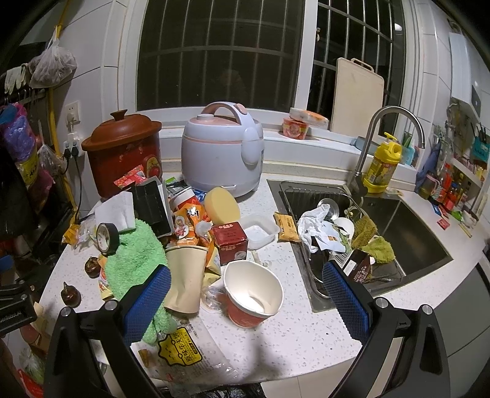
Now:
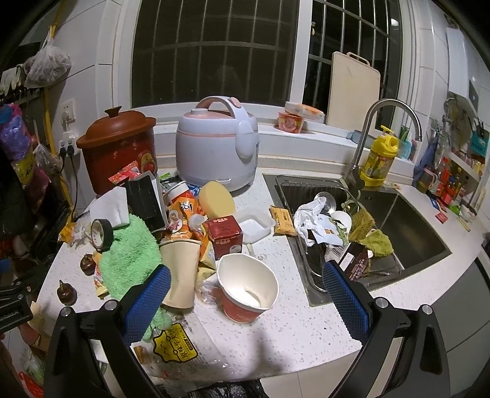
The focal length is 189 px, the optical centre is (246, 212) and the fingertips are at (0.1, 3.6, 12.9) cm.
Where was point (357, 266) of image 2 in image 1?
[359, 273]
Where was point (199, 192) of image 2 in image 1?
[205, 198]
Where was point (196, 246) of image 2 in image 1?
[202, 253]
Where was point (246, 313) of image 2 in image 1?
[251, 319]
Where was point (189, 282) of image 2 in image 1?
[195, 288]
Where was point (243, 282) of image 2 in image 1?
[248, 288]
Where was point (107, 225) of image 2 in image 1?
[113, 229]
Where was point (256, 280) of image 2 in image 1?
[260, 286]
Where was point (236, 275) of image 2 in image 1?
[241, 280]
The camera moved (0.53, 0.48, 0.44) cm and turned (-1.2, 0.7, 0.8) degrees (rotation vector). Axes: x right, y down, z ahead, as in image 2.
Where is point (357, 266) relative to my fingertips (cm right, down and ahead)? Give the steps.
Match in image 1: (359, 273)
Lens distortion: too large to triangulate
Estimated depth ≈ 25.6 cm
Right of the camera ≈ 17.8 cm
Down from the camera ≈ 8.7 cm
From the fingertips = (right, down, depth) - fingertips = (17.8, 8.7, 25.6) - (0.1, 3.6, 12.9) = (17.7, 5.1, 12.7) cm
If I closed now, would that point be between the fingertips? no
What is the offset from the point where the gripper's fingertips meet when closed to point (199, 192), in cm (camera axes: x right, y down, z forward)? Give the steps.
Match in image 1: (205, 198)
Lens distortion: small
Corrected for the turn = (205, 198) rotated by (1.2, -0.7, -0.8) degrees = (202, 195)
Disparity in x = 202 - 199 = 3 px, too small to triangulate
Estimated depth ≈ 35.9 cm
Right of the camera ≈ -9.2 cm
Down from the camera ≈ -4.0 cm
From the fingertips = (right, down, depth) - fingertips = (-9.2, -4.0, 35.9) - (0.1, 3.6, 12.9) = (-9.3, -7.6, 23.0) cm
If I closed now, would that point be between the fingertips? no
